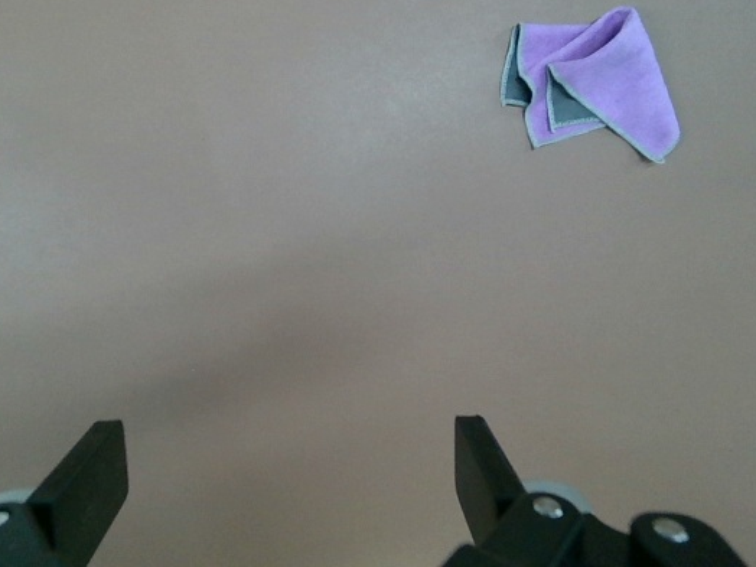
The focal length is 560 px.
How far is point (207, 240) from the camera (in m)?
0.62
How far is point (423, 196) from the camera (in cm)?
60.4
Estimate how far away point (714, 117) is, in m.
0.58
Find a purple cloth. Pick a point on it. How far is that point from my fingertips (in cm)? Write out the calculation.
Where the fingertips would meet: at (292, 426), depth ≈ 16.4 cm
Purple cloth: at (580, 77), depth ≈ 57.3 cm
Forward = object depth − fingertip depth = 57.3 − 16.4 = 40.9 cm
Right of the fingertips ≈ 27.0 cm
Down from the fingertips ≈ -21.0 cm
Distance = √(forward² + right² + down²) = √(40.9² + 27.0² + (-21.0)²) = 53.3 cm
